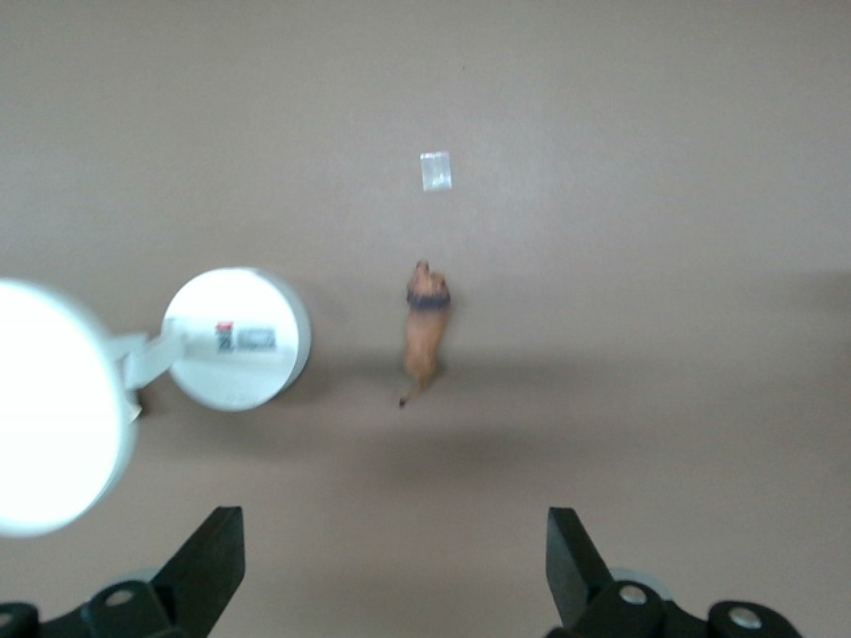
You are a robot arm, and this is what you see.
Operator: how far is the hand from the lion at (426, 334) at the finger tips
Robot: about 24.6 centimeters
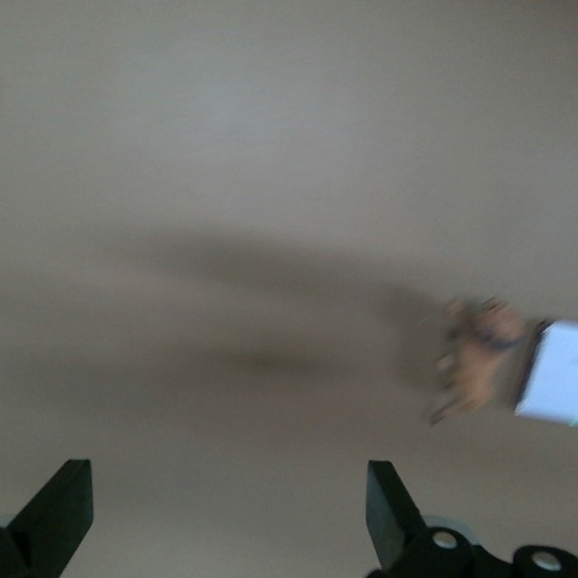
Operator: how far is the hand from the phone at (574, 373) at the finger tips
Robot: about 37.6 centimeters
